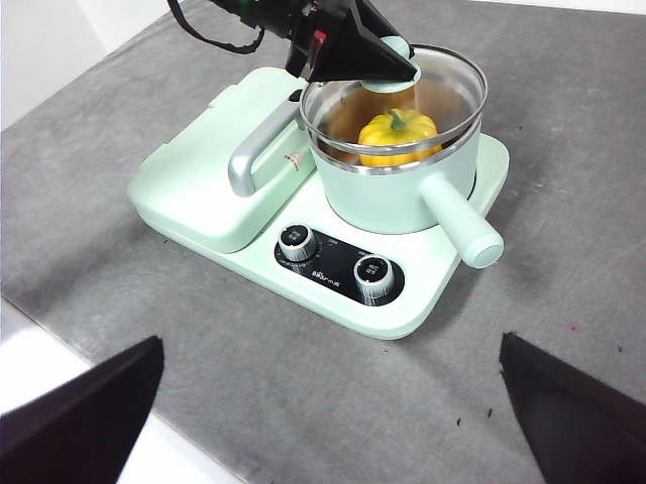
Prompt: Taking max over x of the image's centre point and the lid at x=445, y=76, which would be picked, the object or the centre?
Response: the object

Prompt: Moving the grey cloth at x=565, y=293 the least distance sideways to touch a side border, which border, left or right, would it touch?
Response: right

